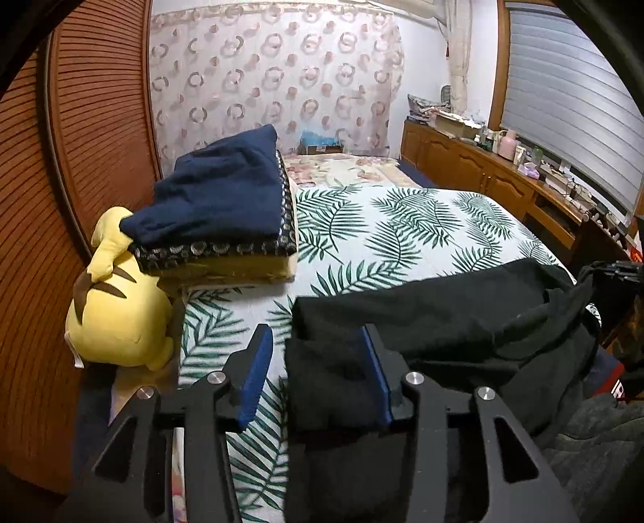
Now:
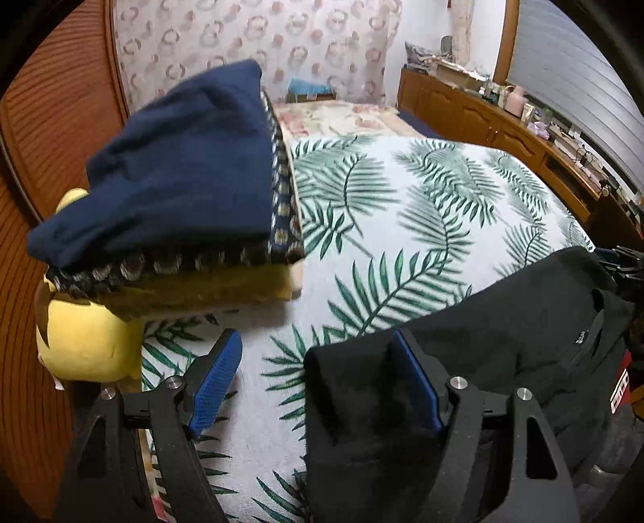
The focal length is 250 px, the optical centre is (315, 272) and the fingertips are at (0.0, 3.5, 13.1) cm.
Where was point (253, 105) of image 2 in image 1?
[271, 162]
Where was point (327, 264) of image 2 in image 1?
[312, 266]
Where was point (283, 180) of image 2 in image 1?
[287, 211]
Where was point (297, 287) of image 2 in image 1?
[292, 273]
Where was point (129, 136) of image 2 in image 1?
[186, 174]
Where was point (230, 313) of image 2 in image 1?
[249, 288]
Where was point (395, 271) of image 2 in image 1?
[356, 271]
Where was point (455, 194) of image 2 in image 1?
[415, 227]
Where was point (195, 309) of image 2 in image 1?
[228, 282]
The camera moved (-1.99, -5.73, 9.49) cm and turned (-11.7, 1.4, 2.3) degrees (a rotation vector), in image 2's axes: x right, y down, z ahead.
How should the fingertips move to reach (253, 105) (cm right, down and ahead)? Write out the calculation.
Same point in image 1: (271, 162)
Lens distortion: too large to triangulate
Depth by eye ≈ 15.7 cm
Right of the camera ≈ -4.7 cm
Down from the camera ≈ -12.9 cm
From the fingertips = (right, down, depth) - fingertips = (-4.7, -12.9, 15.7) - (0.0, 3.5, 13.1) = (-4.7, -16.4, 2.6) cm
If I closed now, would that point be between the fingertips? no
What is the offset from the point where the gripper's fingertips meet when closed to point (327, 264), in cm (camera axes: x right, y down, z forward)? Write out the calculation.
Same point in image 1: (312, 266)
Lens distortion: small
Corrected for the turn = (312, 266) rotated by (11.7, -1.4, -2.3) degrees = (304, 214)
Disparity in y = 214 - 264 = -50 px
Pixels from centre = 214 - 272 = -58 px
Depth = (focal length · move down - pixels from centre · move ahead) / disparity = (250 · (-5.73) - (-58) · 9.49) / (-50) = (-1432.5 - (-550.42)) / (-50) = -882.08 / (-50) = 17.6 cm
Right of the camera = (x - centre x) · depth / focal length = (327 - 315) · 17.6 / 250 = 0.8 cm
Down from the camera = (y - centre y) · depth / focal length = (264 - 272) · 17.6 / 250 = -0.6 cm
From the fingertips = (right, down, depth) - fingertips = (0.8, -0.6, 17.6) - (0.0, 3.5, 13.1) = (0.8, -4.1, 4.5) cm
If I closed now, would that point be between the fingertips? no
